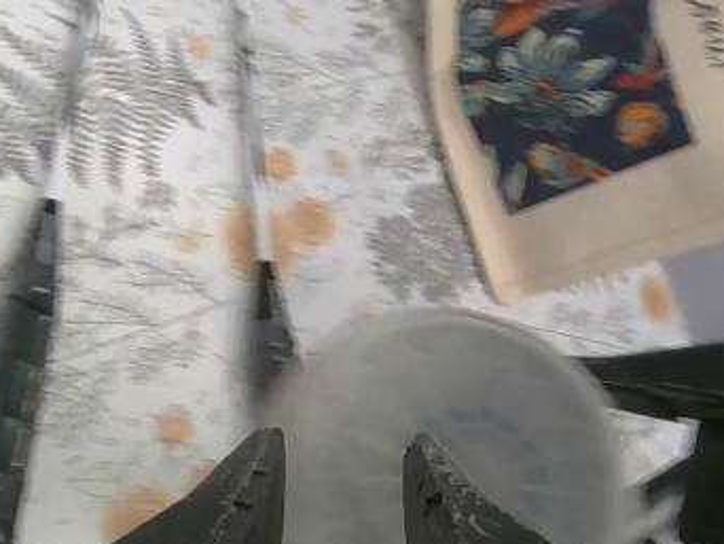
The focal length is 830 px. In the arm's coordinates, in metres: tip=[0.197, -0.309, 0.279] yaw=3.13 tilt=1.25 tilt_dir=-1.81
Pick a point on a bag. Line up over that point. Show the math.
Bag: at (667, 73)
Spot straight below the gripper: (328, 456)
Gap right in the picture ~ 0.287 m
Gap up in the picture ~ 0.263 m
Picture right, in the arm's axes = (cos(yaw), sin(yaw)) = (cos(3.13), sin(3.13)) = (-1.000, 0.012)
Picture up, in the arm's axes = (-sin(yaw), cos(yaw)) = (-0.012, -1.000)
Move = gap right * picture right + gap up * picture up = 0.287 * (-1.000, 0.012) + 0.263 * (-0.012, -1.000) = (-0.290, -0.260) m
New position = tip + move = (0.197, -0.309) + (-0.290, -0.260) = (-0.093, -0.569) m
Length of the move = sqrt((-0.290)**2 + (-0.260)**2) = 0.389 m
Lined up already (within 0.02 m)? 0.389 >= 0.02, so no
